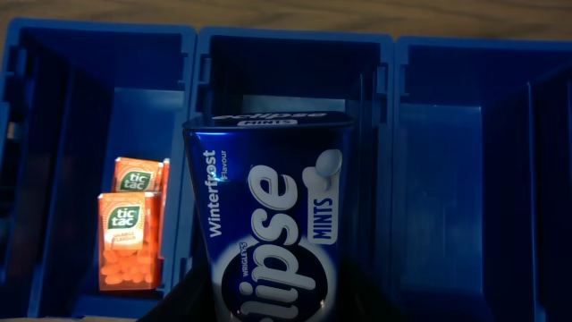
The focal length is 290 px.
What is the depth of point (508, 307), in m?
0.176
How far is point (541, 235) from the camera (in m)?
0.161
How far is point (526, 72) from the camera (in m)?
0.164
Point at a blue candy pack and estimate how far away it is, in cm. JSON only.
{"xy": [269, 157], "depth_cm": 6.1}
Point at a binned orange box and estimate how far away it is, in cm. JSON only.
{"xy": [130, 209], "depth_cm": 18.7}
